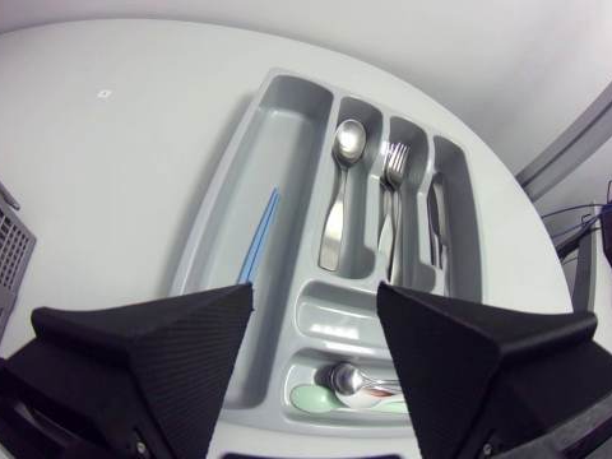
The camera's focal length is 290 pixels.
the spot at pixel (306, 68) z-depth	0.43 metres
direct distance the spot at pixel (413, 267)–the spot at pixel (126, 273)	0.27 metres
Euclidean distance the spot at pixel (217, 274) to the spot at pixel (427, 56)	0.58 metres
